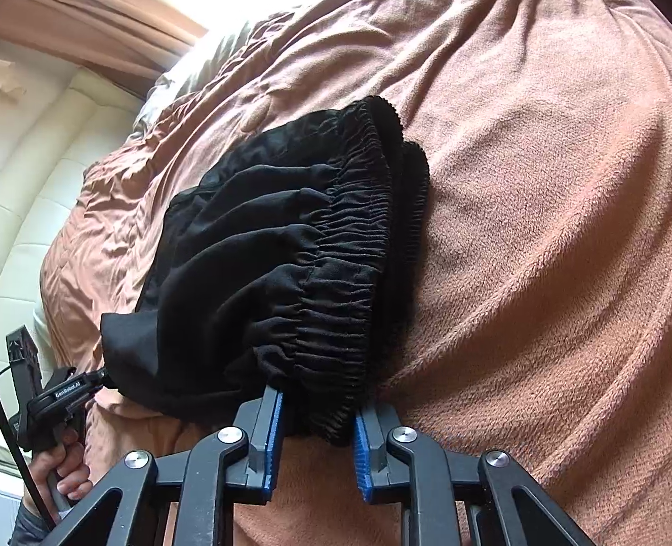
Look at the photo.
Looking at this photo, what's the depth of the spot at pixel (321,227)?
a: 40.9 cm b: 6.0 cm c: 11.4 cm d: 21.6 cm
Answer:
c
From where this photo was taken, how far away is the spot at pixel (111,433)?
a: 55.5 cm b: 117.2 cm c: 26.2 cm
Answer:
c
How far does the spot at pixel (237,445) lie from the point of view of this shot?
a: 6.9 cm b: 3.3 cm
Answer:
a
